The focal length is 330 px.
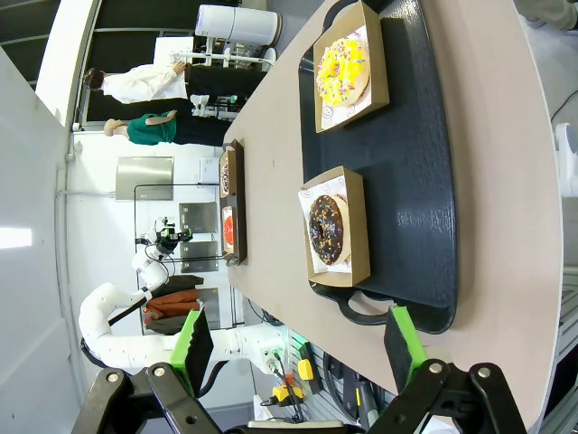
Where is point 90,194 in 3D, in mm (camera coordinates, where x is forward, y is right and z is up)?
(3780, -2637, 384)

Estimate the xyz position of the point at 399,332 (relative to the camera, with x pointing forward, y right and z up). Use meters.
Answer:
(0.109, 0.039, -0.039)

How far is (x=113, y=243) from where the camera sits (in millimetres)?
3901

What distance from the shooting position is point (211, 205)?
4.43 metres

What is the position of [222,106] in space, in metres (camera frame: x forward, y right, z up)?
(3.141, -0.684, 1.194)

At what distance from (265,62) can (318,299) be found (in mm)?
3200

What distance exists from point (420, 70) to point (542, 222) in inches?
7.65

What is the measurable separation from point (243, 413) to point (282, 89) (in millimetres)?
4853

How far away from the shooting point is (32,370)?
2.23 metres

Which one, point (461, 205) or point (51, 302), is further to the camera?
point (51, 302)

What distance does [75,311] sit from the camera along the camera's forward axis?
3653mm

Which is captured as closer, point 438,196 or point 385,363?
point 438,196

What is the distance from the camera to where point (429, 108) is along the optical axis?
0.951 feet

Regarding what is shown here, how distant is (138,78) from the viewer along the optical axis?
81.95 inches

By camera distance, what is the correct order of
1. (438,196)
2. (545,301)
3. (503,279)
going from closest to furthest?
(545,301) < (503,279) < (438,196)

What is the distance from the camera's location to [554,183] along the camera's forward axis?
0.18m

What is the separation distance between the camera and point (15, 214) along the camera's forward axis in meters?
2.28

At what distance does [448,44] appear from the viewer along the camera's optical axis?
259mm

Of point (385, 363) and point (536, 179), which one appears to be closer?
point (536, 179)

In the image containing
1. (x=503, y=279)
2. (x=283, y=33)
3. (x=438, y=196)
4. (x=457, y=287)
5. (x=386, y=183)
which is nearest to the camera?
(x=503, y=279)

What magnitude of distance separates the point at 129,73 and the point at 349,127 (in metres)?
2.35

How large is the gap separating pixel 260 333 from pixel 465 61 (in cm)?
102.5

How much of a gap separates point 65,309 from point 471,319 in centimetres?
442.8
